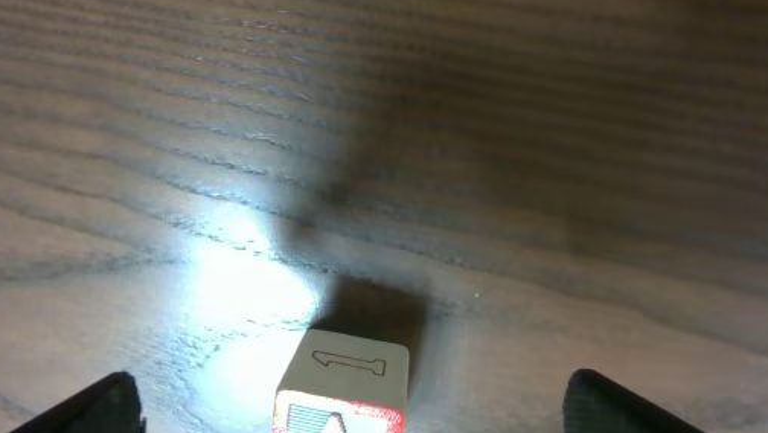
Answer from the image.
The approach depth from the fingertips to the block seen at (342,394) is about 14 millimetres.
